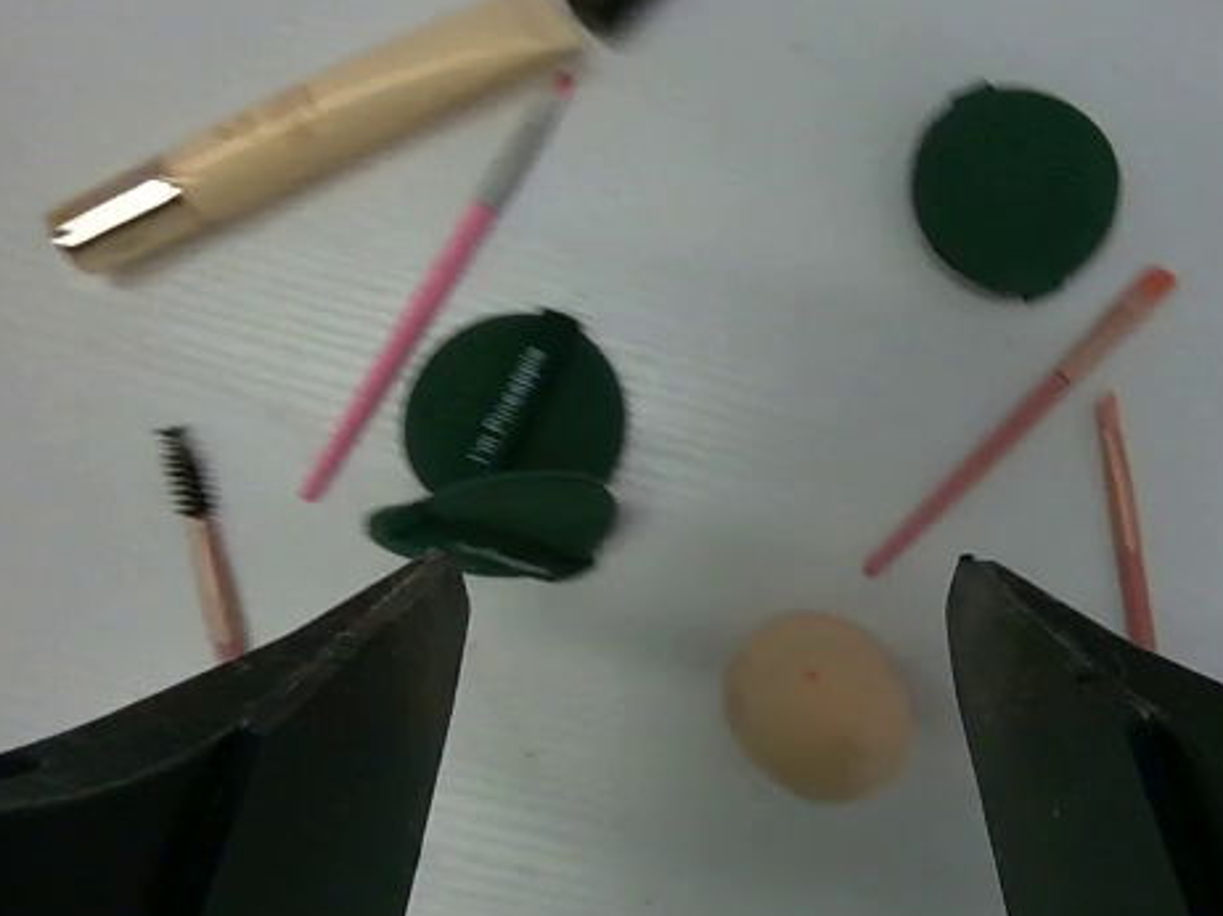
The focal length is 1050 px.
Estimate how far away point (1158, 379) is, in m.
0.255
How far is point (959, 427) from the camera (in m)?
0.252
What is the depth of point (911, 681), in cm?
24.7
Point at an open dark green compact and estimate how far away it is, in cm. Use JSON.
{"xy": [512, 427], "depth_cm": 23.9}
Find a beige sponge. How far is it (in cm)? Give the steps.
Location: (816, 708)
Edges: (724, 706), (914, 706)
Apparent span = 914 − 724 = 190 px
Actual span ≈ 4.5 cm
Depth = focal length × actual span ÷ apparent span = 1050 × 4.5 ÷ 190 = 24.9 cm
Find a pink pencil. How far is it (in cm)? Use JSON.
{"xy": [432, 311], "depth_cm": 24.7}
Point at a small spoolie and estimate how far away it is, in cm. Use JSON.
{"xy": [194, 533], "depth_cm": 24.1}
